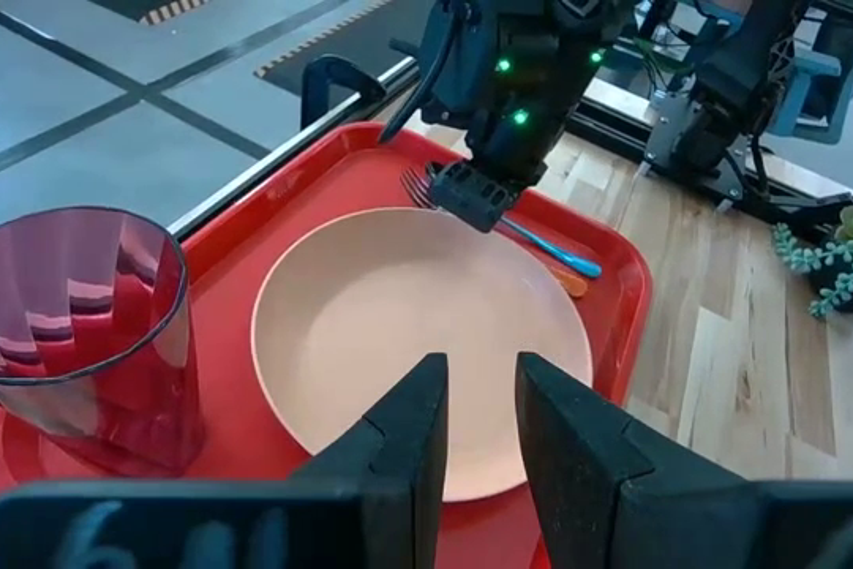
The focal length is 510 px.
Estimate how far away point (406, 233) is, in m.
0.46
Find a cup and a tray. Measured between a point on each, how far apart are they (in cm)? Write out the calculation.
Cup: pixel (63, 323), depth ≈ 25.1 cm
Tray: pixel (337, 180), depth ≈ 51.8 cm
Offset in the image plane ≈ 15.0 cm
Depth offset = 51.8 − 25.1 = 26.7 cm
Total distance = √(offset in the image plane² + depth offset²) = √(15.0² + 26.7²) = 30.6 cm
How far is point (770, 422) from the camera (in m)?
0.44
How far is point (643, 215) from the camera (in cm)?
59.6
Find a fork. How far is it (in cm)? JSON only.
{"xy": [575, 263], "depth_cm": 51.0}
